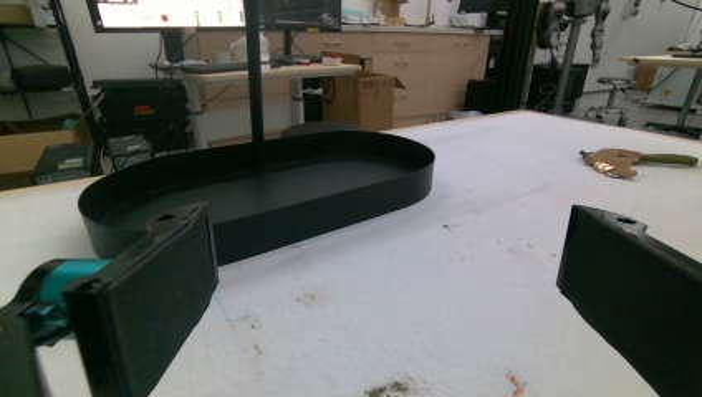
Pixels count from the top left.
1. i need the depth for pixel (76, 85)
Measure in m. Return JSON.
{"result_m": 2.29}
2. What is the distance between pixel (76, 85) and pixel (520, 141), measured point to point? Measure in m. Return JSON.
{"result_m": 2.75}
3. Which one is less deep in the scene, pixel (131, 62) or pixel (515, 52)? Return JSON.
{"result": "pixel (515, 52)"}
